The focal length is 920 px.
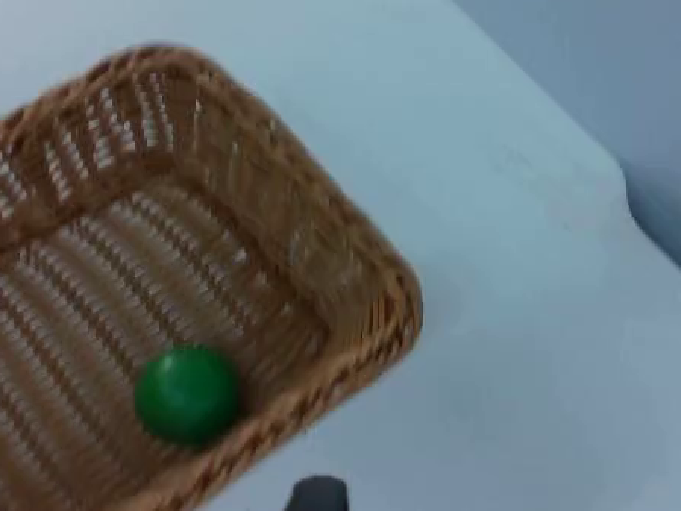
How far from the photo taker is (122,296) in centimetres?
58.7

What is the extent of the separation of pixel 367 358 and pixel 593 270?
231 mm

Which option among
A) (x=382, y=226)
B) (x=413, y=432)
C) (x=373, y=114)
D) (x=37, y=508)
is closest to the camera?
(x=37, y=508)

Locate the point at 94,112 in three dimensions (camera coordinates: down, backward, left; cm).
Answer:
(-8.6, -56.4, 14.8)

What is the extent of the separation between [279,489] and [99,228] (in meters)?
0.21

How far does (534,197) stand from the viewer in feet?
2.13

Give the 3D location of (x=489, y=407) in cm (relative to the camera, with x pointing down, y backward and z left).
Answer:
(9.4, -56.9, -9.2)

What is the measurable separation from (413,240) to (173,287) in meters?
0.16

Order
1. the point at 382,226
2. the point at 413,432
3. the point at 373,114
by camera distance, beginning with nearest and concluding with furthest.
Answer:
1. the point at 413,432
2. the point at 382,226
3. the point at 373,114

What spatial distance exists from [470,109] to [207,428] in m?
0.32

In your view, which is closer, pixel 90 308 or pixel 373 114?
pixel 90 308

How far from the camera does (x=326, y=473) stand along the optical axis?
54.1cm

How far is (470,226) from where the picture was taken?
2.081 ft

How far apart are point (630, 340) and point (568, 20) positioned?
237 mm

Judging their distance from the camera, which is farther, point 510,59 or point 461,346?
point 510,59

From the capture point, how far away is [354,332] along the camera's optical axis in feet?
1.72

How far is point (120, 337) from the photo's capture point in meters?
0.57

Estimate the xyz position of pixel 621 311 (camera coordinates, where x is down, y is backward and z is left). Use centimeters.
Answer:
(3.7, -61.0, -18.6)

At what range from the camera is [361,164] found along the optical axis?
652mm

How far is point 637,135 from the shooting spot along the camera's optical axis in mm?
675

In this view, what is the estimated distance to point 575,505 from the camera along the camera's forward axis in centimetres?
54.3

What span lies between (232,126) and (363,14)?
221mm

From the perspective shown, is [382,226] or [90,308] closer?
[90,308]
